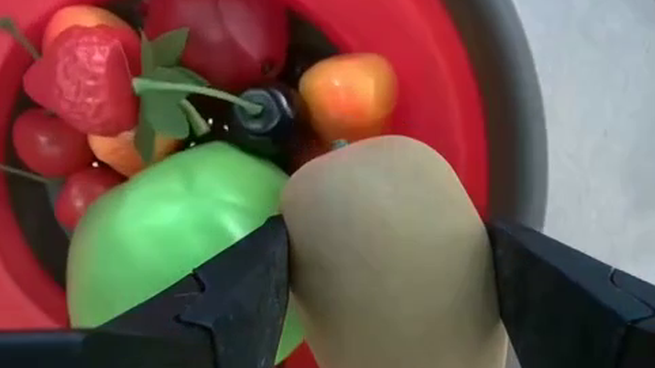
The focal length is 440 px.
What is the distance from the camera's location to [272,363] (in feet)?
0.297

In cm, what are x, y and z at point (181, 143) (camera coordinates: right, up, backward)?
(-4.4, 1.2, -13.6)

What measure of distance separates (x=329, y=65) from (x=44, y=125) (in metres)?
0.098

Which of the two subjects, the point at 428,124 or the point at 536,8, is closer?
the point at 428,124

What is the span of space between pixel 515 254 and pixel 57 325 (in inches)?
5.96

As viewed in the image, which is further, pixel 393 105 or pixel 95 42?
pixel 393 105

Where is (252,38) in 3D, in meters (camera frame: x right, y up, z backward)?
(-0.023, 0.046, -0.138)

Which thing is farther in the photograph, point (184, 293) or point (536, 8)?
point (536, 8)

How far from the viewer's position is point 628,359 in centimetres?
5.7

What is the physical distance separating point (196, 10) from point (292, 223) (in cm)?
7.7

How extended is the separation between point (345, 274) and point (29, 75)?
4.12 inches

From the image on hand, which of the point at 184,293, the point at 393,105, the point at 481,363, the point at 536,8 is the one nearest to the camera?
the point at 184,293

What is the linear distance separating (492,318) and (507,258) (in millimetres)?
16

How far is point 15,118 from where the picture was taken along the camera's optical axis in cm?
15.6

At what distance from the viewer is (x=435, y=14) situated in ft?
0.421

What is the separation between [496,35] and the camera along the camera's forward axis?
0.382 ft

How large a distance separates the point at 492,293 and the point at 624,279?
3.2cm

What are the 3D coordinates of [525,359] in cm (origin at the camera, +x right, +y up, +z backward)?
(3.9, -3.4, -8.6)

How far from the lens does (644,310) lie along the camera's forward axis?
58mm

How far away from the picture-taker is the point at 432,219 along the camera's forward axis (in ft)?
0.305

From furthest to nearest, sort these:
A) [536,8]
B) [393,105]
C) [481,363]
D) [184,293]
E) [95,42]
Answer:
[536,8] → [393,105] → [95,42] → [481,363] → [184,293]

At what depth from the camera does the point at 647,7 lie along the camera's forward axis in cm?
26.2

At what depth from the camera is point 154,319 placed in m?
0.063
